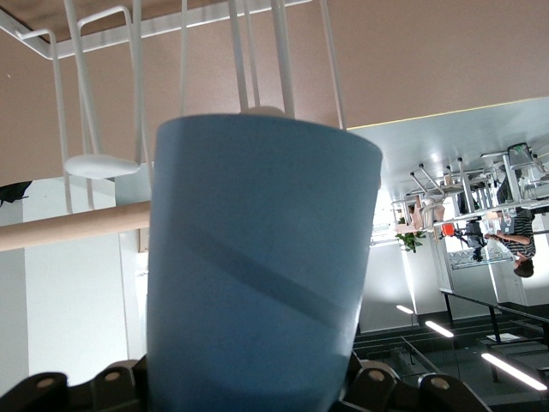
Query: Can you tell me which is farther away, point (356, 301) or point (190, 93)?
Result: point (190, 93)
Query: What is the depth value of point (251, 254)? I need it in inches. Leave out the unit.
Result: 3.1
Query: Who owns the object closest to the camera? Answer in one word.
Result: Unknown
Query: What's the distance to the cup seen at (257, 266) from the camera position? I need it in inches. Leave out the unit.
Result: 3.1
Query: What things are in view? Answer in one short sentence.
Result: There is a blue cup, black gripper parts, white frames with thin legs, bright ceiling lights and a person in a striped top.
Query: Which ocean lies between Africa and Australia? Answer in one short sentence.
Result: The Indian Ocean lies between Africa and Australia.
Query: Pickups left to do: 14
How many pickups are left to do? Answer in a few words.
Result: 14 pickups
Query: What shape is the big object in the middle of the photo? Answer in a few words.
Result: A tapered cylinder
